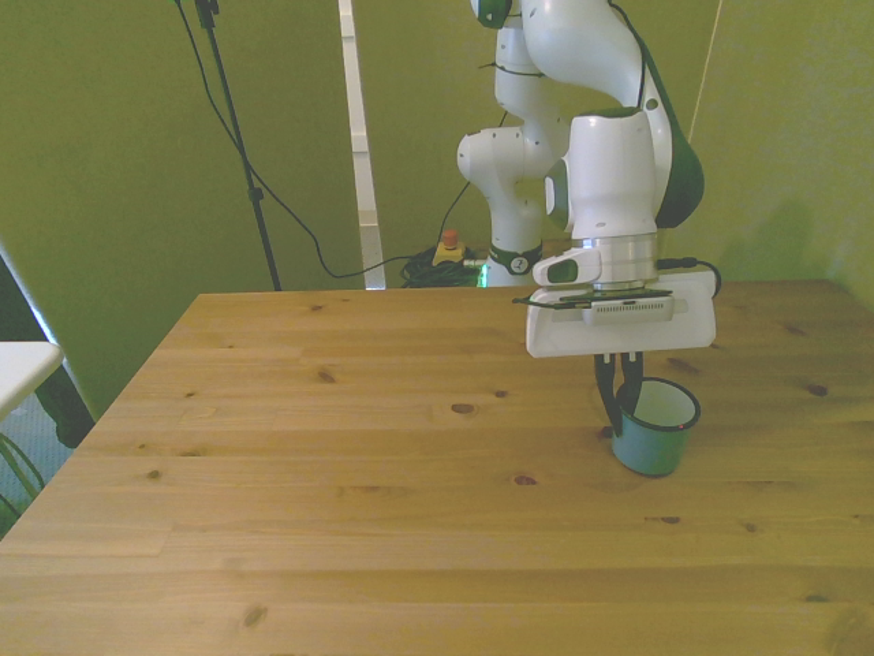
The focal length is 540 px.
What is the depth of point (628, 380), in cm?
59.0
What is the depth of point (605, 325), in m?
0.576
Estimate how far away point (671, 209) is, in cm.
61.3
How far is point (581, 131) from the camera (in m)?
0.537
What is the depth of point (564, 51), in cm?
66.4
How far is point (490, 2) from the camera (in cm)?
77.9
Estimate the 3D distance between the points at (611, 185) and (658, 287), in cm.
12.1
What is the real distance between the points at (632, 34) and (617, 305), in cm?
34.9
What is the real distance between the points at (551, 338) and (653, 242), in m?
0.142
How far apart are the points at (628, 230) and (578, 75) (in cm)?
27.9
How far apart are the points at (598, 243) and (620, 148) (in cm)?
9.2
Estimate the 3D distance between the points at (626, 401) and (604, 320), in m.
0.096
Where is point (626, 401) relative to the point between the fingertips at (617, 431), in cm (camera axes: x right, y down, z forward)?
0.3, -3.7, -1.9
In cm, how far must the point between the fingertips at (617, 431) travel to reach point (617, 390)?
5.3
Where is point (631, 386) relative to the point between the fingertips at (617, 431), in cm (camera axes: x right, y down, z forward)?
0.7, -5.4, -2.3
